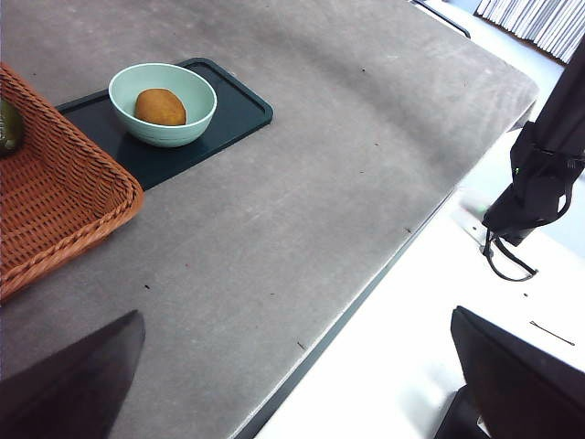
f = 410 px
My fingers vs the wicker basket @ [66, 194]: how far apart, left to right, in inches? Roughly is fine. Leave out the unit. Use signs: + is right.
-9
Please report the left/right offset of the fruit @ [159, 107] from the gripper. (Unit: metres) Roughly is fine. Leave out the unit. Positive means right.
-0.16
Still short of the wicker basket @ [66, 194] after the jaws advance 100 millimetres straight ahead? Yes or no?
yes
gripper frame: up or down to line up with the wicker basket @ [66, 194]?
down
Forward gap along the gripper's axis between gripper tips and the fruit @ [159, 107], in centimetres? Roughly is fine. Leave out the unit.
39
